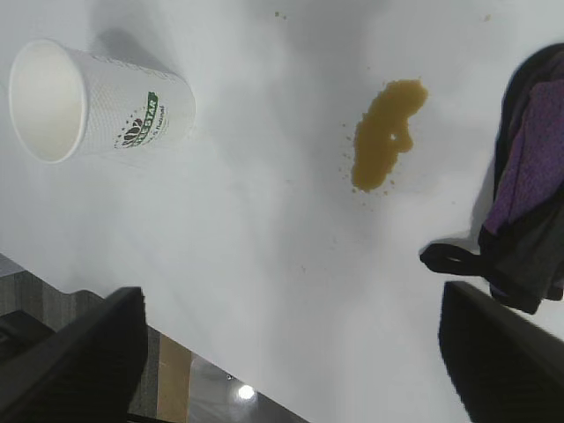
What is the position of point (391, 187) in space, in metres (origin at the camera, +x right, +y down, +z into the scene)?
(0.071, -0.009, 0.300)

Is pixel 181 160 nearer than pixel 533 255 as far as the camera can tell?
No

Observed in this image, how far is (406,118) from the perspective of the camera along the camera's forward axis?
28.8 cm

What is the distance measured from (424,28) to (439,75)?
3.0 cm

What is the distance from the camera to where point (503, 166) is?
0.841ft

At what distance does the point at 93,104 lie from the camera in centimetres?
27.1

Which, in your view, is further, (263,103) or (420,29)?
(263,103)

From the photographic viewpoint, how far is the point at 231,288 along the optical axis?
0.382 meters

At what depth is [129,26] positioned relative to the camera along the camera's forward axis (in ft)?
1.319

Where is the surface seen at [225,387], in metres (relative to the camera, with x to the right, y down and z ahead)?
(-0.056, 0.175, 0.426)

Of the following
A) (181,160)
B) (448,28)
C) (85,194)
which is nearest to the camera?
(448,28)

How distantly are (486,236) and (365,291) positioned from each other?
97 millimetres

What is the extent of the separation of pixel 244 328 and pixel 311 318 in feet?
0.219

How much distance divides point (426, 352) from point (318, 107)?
0.183m

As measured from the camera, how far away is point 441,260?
28.0 centimetres

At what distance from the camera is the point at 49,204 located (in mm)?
494

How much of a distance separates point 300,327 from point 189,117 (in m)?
0.192

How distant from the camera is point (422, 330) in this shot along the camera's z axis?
0.302m

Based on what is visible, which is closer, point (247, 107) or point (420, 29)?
point (420, 29)

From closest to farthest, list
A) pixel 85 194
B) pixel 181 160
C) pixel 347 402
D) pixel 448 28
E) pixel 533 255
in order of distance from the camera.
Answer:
pixel 533 255
pixel 448 28
pixel 347 402
pixel 181 160
pixel 85 194

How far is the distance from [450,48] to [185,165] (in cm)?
22.7

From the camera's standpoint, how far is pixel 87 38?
430 mm

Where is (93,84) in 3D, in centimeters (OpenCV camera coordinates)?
(-11.4, -7.0, 27.2)
